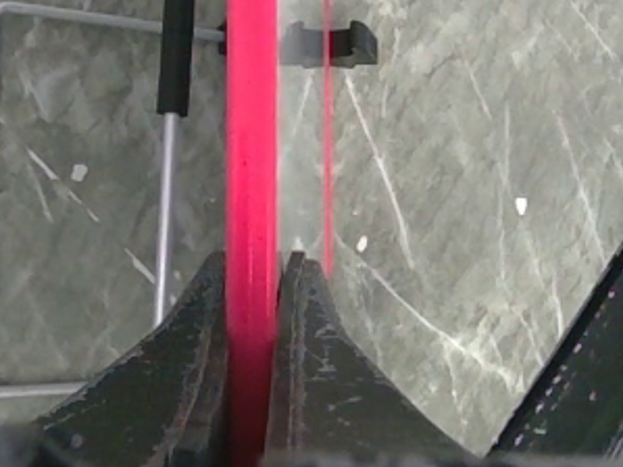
Estimate the distance between the camera and the spot at pixel 426,269. Measure in centimeters. Answer in a sentence. Answer: The spot at pixel 426,269 appears at a camera distance of 45.8 cm.
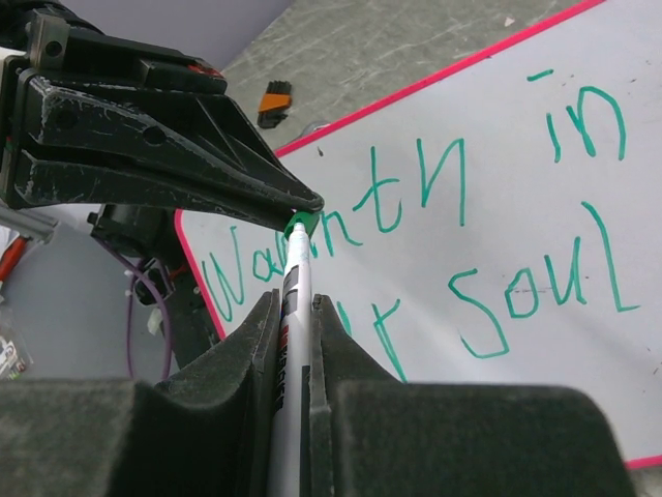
Estimate the distance between the camera and the spot at pixel 589,68. Measure in centimeters. Answer in a sentence. Answer: The spot at pixel 589,68 appears at a camera distance of 28.2 cm.
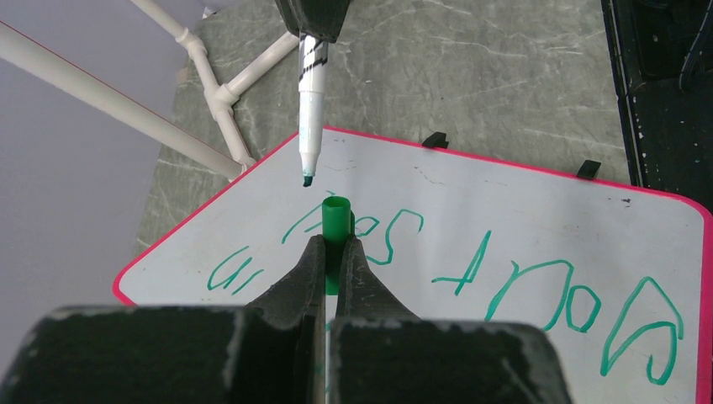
Estimate the distance between the camera and the spot at pixel 550,186. Measure in centimeters. Answer in a sentence. Answer: The spot at pixel 550,186 appears at a camera distance of 31.8 cm.
